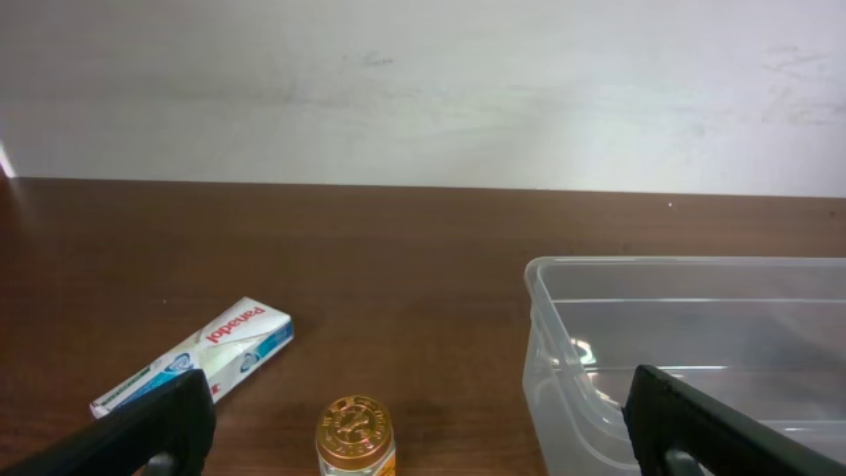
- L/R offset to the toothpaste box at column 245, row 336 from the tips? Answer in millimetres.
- About 131 millimetres to the left.
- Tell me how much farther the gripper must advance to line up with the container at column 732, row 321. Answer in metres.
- Approximately 0.185 metres.
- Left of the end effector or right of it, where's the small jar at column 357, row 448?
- The small jar at column 357, row 448? left.
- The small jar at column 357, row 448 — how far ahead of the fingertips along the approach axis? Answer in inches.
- Roughly 3.0 inches.
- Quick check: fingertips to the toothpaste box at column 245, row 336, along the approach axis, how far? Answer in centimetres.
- That'd be 17.7 centimetres.
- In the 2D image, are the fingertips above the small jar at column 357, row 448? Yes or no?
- Yes.
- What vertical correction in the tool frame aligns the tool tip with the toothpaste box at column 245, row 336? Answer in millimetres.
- Move 129 millimetres down.
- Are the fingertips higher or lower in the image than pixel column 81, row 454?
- In the image, the fingertips appear higher than pixel column 81, row 454.
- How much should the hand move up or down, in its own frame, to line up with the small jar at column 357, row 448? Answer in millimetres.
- Move 117 millimetres down.
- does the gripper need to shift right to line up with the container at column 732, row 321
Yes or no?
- yes
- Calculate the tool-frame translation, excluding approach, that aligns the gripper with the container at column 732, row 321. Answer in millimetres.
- Move the gripper 227 millimetres to the right and 121 millimetres down.
